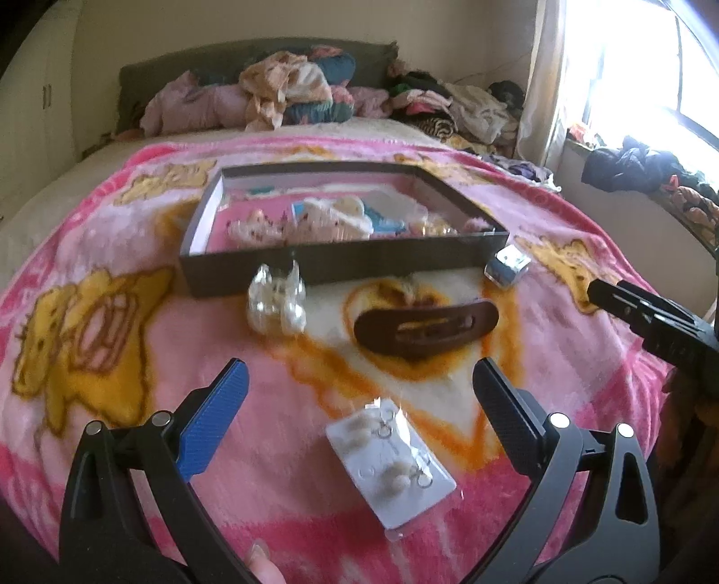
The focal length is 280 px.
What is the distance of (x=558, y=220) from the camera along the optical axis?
16.47 inches

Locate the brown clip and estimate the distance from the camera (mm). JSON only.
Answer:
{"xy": [426, 330], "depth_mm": 176}

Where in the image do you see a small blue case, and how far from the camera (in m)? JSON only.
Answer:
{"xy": [507, 265], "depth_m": 0.232}

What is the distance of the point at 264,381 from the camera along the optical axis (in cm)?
14.7

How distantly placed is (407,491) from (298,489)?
5.2 centimetres

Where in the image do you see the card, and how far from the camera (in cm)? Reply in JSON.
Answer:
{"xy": [390, 467], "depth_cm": 10.7}

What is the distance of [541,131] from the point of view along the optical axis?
1319mm

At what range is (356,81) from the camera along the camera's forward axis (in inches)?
61.46

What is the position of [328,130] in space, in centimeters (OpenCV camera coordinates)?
(-11.4, -57.8, 91.8)

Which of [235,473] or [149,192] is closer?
[235,473]

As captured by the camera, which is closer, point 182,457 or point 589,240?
point 182,457

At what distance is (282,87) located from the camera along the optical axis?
2.993ft

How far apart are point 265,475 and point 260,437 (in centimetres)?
2.1

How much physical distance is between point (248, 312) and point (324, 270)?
0.069 m

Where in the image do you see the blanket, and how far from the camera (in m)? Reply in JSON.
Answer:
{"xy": [135, 404], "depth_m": 0.113}

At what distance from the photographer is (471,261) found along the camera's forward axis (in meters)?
0.254

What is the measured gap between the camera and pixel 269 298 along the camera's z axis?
16.3cm

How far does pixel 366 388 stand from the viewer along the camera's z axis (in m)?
0.153

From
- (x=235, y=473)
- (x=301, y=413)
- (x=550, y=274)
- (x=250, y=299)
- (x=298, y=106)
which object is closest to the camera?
(x=235, y=473)

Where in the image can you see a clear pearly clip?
[277, 301]

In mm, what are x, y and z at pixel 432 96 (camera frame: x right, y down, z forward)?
(449, -1155, 1365)

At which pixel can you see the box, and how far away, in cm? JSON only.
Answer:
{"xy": [342, 265], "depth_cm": 21.0}

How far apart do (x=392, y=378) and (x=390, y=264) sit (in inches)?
3.85
